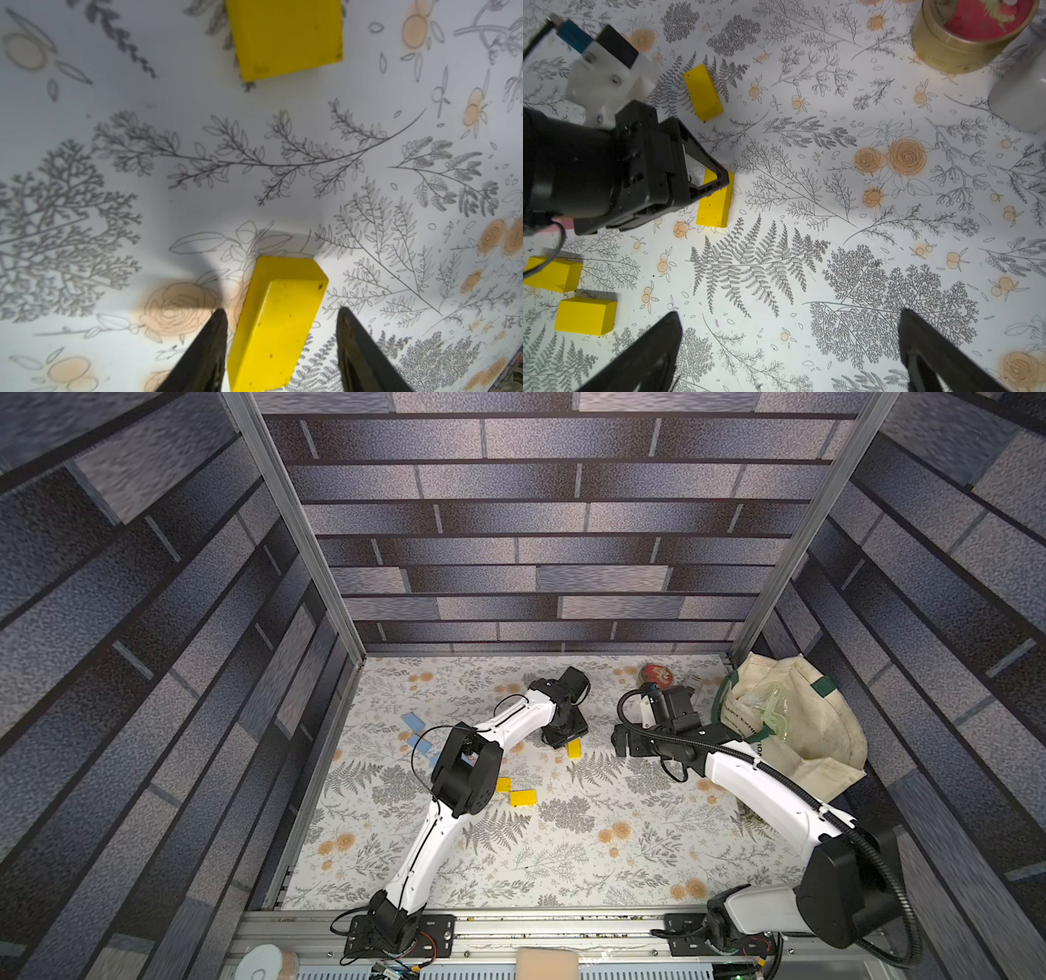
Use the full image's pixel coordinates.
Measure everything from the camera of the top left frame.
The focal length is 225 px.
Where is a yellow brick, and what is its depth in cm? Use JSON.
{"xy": [277, 324], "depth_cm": 9.2}
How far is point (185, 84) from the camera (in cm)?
6.8
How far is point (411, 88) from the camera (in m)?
0.10
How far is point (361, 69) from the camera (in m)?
0.09
